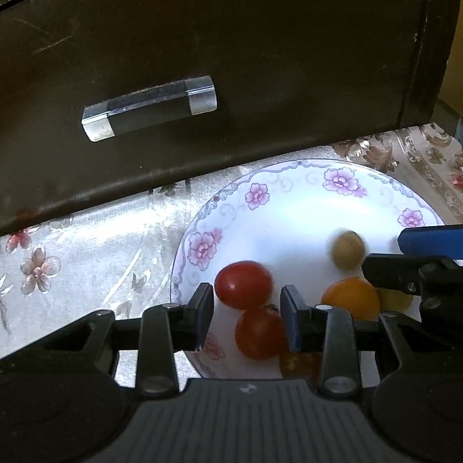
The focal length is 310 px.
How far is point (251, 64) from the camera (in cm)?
19.8
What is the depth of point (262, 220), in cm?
22.0
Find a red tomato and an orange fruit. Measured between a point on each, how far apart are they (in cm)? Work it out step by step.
Red tomato: pixel (243, 284), depth ≈ 17.0 cm
Orange fruit: pixel (355, 295), depth ≈ 15.9 cm
Difference across the image ≈ 6.1 cm
Depth difference = 17.0 - 15.9 = 1.1 cm
Total distance = √(difference across the image² + depth difference²) = √(6.1² + 1.1²) = 6.2 cm
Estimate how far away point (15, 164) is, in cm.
19.1
